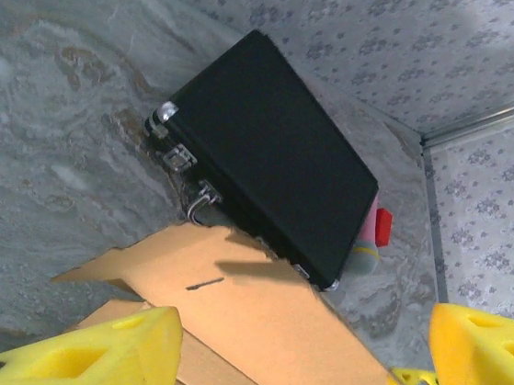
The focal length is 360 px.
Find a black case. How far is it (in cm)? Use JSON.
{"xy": [245, 131], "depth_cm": 41.1}
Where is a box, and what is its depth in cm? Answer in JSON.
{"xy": [267, 345], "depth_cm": 29.3}
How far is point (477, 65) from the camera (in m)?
0.638
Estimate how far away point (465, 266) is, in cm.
79.2
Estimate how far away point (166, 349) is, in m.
0.084
